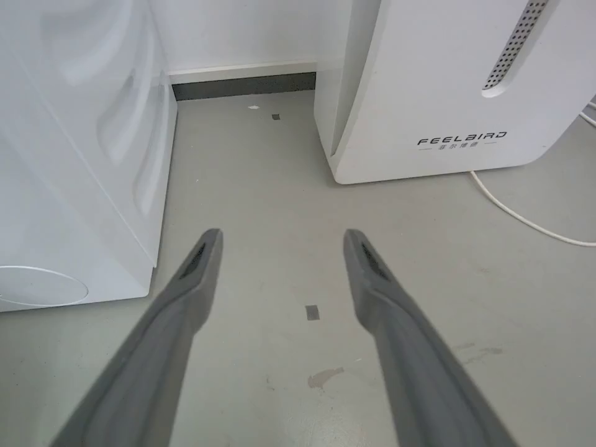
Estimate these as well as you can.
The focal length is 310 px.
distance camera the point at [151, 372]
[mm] The point at [151, 372] sits about 60 millimetres away.
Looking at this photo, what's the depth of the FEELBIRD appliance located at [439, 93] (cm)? Roughly 39.8 centimetres from the viewpoint.
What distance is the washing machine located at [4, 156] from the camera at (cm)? Approximately 18.6 centimetres.
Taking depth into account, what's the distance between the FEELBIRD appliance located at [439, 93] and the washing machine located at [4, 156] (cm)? About 44.9 centimetres apart.
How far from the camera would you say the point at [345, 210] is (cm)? About 52.5 centimetres.
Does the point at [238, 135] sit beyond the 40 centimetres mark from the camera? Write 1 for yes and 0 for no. 1
